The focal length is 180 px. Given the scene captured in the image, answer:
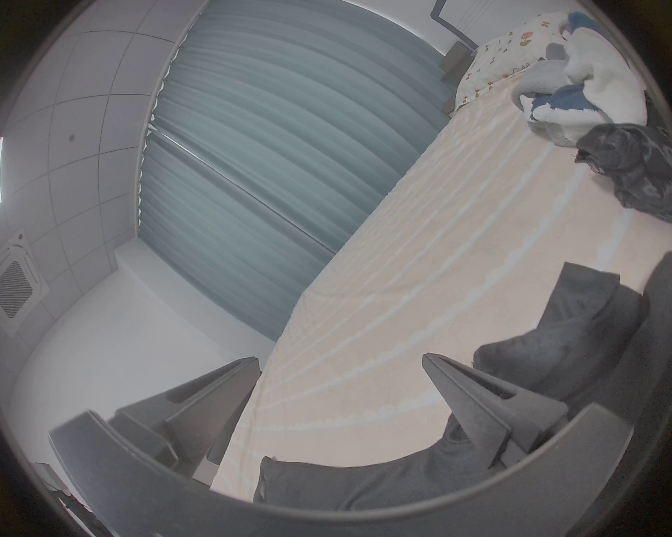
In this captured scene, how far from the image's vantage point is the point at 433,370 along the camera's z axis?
0.077m

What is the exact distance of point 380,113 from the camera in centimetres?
94.7

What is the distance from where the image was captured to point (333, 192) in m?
1.272

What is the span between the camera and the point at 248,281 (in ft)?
5.993

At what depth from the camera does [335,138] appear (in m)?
1.081

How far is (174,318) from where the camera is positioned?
1.690m

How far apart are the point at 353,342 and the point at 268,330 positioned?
7.210 ft

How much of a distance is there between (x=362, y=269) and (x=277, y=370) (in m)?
0.515

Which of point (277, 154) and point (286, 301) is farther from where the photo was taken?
point (286, 301)

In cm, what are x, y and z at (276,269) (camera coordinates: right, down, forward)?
(-56.7, 1.1, 169.4)

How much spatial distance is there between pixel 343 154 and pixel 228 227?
1215 mm

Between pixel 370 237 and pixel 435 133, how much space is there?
1.001m

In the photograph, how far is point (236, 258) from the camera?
1701 mm

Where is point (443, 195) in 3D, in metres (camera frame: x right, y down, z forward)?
(0.240, -0.162, 0.352)

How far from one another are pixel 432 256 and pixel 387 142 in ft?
3.746

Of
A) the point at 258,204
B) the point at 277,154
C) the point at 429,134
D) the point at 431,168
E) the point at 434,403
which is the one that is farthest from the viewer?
the point at 258,204

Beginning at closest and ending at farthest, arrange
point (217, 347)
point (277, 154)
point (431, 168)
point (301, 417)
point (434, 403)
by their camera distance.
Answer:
point (434, 403)
point (301, 417)
point (431, 168)
point (277, 154)
point (217, 347)

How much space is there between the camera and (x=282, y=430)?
0.303 metres

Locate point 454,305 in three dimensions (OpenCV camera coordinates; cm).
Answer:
(13.5, 4.1, 18.1)

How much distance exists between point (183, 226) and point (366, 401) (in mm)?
2292

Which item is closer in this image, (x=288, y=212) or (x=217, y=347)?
(x=288, y=212)

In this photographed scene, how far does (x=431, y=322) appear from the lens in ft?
0.647

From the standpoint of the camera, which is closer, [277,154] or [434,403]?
[434,403]
